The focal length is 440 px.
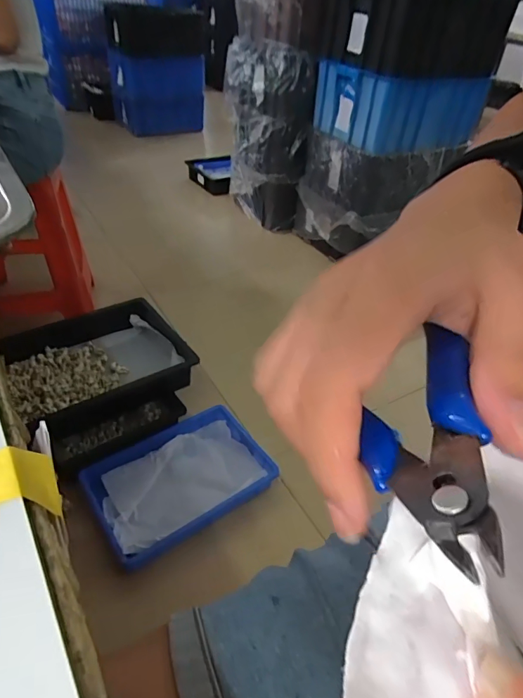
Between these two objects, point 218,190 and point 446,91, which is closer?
point 446,91

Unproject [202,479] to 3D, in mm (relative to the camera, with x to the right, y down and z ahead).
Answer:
(-132, 289, 987)

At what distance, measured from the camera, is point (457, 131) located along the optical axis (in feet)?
5.222

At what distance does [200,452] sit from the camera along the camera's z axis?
3.331 feet

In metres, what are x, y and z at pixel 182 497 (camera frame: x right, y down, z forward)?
(-0.170, 0.317, 0.954)

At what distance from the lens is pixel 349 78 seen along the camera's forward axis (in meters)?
1.466

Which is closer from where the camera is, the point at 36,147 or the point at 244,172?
the point at 36,147

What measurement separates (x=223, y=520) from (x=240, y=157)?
1.481 metres

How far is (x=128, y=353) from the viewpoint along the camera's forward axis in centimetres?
115.1

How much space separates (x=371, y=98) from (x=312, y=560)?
1.490m

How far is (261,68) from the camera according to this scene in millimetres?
1647

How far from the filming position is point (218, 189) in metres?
2.137

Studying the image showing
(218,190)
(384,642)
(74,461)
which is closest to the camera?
(384,642)

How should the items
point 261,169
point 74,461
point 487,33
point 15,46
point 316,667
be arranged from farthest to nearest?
1. point 261,169
2. point 487,33
3. point 15,46
4. point 74,461
5. point 316,667

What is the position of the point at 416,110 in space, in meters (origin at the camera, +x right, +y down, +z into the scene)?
(0.507, -0.779, 1.456)

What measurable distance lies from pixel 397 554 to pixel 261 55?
1.871 m

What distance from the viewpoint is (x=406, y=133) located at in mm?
1482

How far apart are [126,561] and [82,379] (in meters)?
0.433

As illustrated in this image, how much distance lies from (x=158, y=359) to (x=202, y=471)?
12.86 inches

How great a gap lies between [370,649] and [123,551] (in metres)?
0.812

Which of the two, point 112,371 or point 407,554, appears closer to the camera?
point 407,554

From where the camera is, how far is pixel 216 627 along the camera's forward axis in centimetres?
26.0

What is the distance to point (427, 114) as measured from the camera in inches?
58.18
